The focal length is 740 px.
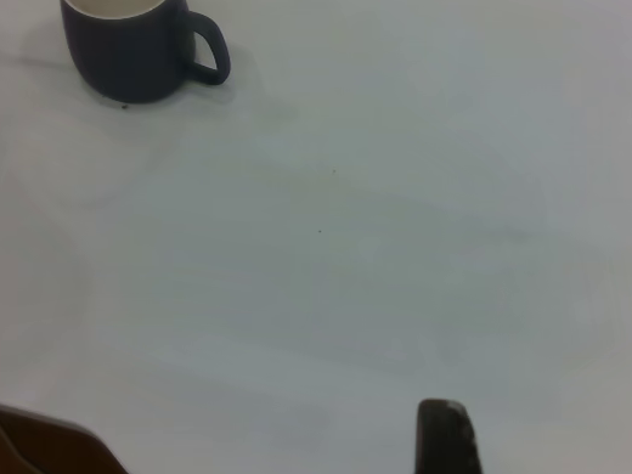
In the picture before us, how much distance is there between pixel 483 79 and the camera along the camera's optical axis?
60.3 cm

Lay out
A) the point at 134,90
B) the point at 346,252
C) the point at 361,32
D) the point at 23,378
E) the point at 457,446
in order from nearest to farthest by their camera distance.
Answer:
the point at 457,446, the point at 23,378, the point at 346,252, the point at 134,90, the point at 361,32

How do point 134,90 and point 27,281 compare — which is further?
point 134,90

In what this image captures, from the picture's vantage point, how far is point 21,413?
0.458 meters

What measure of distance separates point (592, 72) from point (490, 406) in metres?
0.304

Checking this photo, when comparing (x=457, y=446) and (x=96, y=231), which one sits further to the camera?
(x=96, y=231)

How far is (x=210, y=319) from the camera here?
492mm

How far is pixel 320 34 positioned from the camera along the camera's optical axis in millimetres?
621

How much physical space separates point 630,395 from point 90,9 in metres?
0.458

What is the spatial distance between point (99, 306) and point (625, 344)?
1.148 ft

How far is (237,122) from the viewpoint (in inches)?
22.58

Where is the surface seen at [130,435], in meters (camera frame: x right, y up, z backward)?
(-0.113, -0.121, -0.452)

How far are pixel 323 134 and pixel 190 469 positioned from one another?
0.872ft

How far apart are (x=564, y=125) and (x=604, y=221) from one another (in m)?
0.089

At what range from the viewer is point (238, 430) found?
0.456 meters

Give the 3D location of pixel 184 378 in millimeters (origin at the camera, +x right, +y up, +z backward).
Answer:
(-84, -90, -471)

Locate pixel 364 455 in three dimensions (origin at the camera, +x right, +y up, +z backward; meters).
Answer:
(0.029, -0.133, -0.450)

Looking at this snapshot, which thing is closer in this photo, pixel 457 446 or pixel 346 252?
pixel 457 446

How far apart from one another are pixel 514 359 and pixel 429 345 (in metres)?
0.056

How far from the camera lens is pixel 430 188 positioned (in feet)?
1.800

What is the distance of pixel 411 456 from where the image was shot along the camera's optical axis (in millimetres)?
451

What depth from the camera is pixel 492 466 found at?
17.69 inches

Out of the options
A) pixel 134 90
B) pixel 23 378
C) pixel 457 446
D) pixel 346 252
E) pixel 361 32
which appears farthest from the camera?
pixel 361 32
